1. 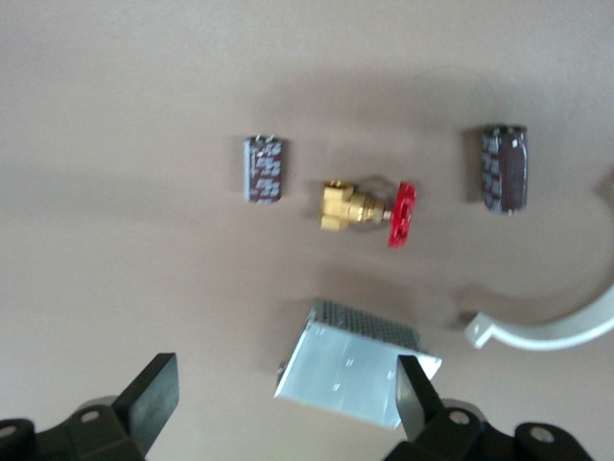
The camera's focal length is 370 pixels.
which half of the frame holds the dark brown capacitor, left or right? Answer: Right
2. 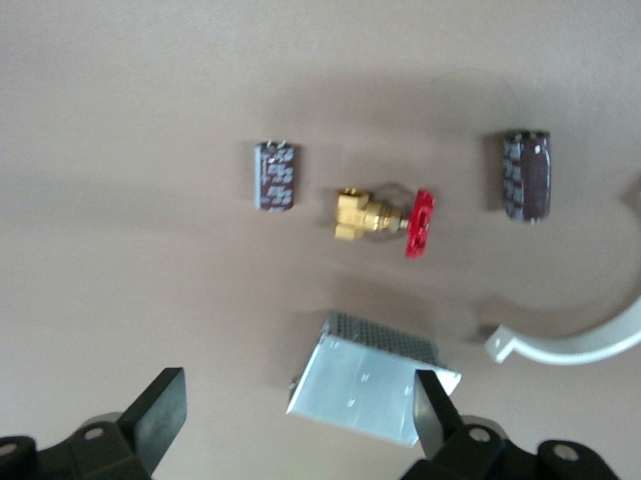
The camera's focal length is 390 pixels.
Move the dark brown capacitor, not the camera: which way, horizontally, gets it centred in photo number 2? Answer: Left
